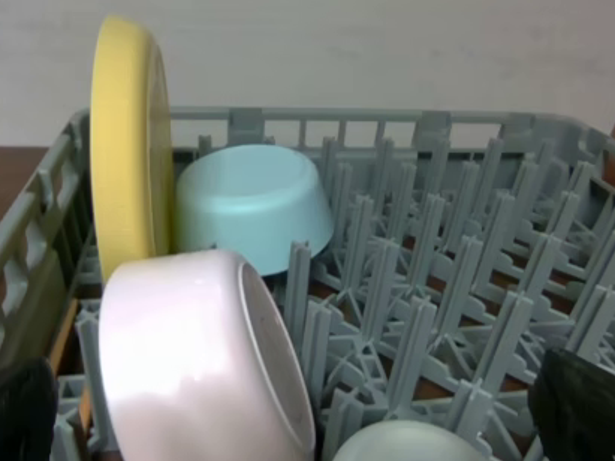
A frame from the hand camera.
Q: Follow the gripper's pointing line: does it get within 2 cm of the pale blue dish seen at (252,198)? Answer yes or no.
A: No.
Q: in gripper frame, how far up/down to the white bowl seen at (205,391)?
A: 4.4 cm down.
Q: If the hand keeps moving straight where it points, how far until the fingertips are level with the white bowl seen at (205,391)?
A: 4.6 cm.
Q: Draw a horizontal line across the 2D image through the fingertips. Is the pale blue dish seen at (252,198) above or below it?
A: Above.
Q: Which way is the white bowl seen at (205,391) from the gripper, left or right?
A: Left.
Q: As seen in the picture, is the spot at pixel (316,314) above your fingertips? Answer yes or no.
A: Yes.
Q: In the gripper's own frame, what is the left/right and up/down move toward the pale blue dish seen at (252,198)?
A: 2.2 cm left, then 4.4 cm down.
